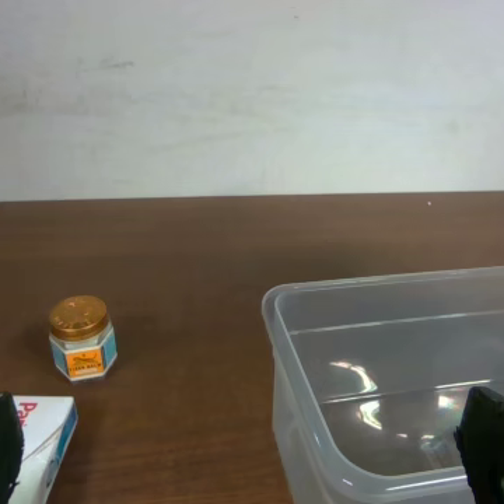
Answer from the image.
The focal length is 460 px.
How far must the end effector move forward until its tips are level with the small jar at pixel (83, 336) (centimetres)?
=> 17.8 cm forward.
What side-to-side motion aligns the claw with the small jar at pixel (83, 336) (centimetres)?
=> It comes to 10.9 cm to the left.
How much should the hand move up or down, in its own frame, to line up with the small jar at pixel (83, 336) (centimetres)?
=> The up/down move of the end effector in its own frame that lines it up with the small jar at pixel (83, 336) is 11.2 cm down.
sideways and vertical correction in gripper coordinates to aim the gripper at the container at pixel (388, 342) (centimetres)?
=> The gripper should go 9.3 cm to the right and 11.0 cm down.
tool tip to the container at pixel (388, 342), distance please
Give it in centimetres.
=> I'd put it at 22.3 cm.
